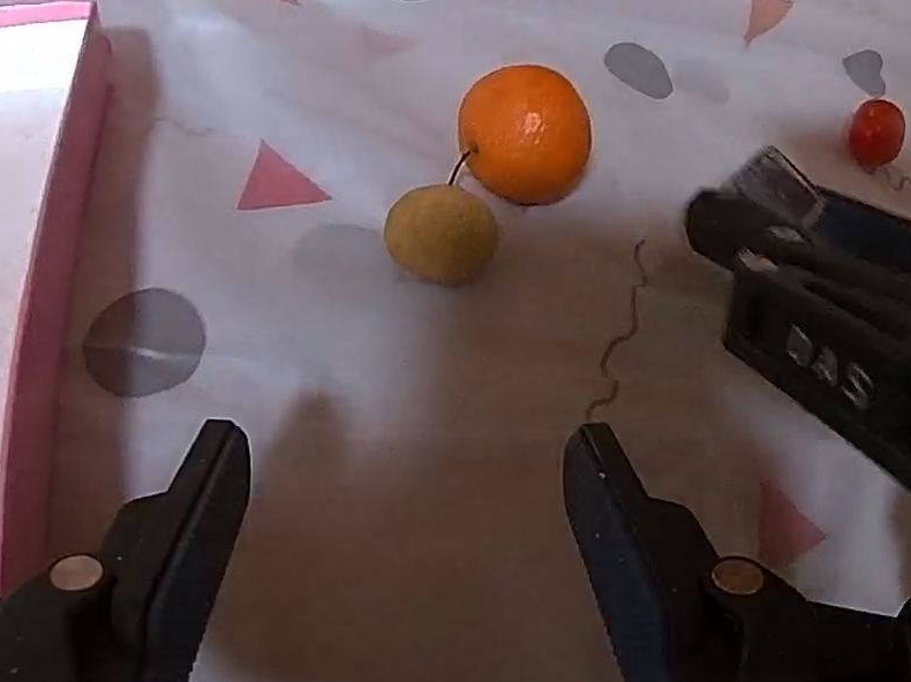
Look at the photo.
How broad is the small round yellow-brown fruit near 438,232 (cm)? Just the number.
2.9

